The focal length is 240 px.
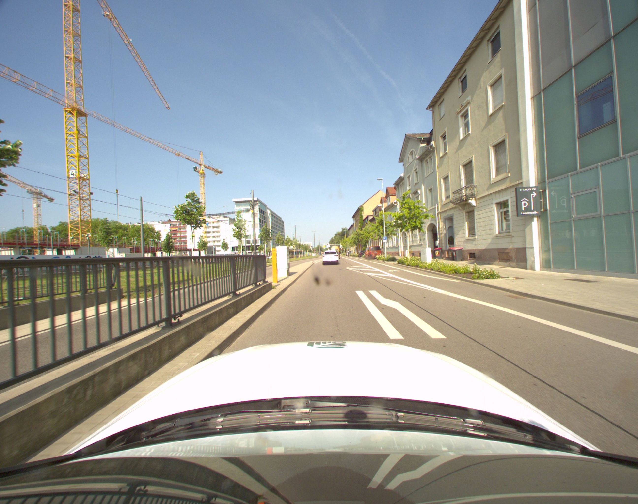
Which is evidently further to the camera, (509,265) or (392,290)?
(509,265)

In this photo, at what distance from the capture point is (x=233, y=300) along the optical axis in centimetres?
546

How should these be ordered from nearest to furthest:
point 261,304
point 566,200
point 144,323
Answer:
point 144,323
point 261,304
point 566,200

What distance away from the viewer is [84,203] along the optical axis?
4603 centimetres

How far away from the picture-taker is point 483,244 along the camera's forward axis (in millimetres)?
16942

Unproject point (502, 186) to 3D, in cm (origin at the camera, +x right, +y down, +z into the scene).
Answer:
(1114, -397, 1487)

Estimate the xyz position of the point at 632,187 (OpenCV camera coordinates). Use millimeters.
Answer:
(11331, -2290, 8762)

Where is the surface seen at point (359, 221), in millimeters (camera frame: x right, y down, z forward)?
(11378, -8843, 74340)

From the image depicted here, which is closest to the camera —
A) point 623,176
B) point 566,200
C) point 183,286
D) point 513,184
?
point 183,286

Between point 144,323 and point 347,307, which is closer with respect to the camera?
point 144,323

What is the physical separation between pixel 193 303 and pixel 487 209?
1857 centimetres

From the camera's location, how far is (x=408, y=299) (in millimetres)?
7599

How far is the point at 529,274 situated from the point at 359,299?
988 centimetres

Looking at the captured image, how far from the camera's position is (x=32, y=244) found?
35871mm

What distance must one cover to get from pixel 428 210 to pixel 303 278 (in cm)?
1806

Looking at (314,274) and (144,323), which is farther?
(314,274)

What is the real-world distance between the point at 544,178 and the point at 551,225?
2.41 m

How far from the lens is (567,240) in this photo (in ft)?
36.8

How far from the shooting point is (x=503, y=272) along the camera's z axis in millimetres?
13078

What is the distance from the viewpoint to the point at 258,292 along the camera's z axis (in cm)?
726

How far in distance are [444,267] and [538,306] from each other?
8.53 metres

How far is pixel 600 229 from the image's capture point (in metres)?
9.81

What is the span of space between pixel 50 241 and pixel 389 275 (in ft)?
175
